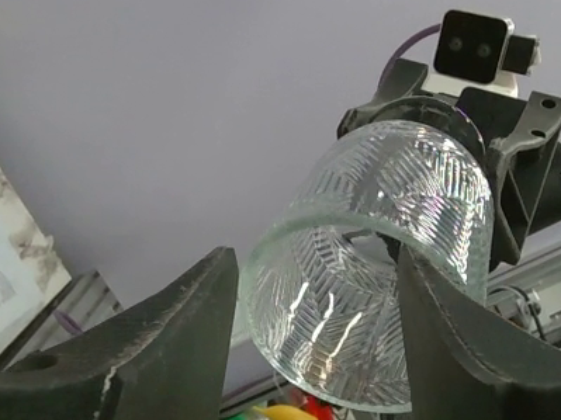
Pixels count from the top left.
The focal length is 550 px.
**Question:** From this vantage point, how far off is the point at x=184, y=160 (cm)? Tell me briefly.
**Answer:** 83.3cm.

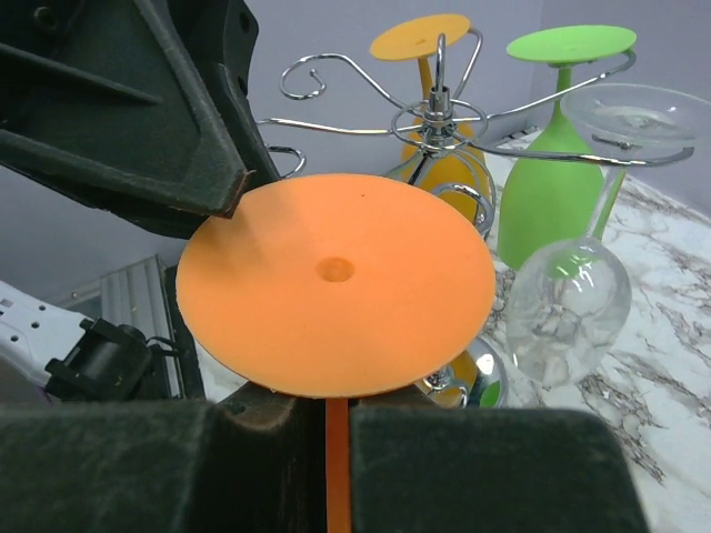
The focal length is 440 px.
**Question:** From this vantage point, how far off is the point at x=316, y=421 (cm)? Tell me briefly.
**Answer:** 9.2cm.

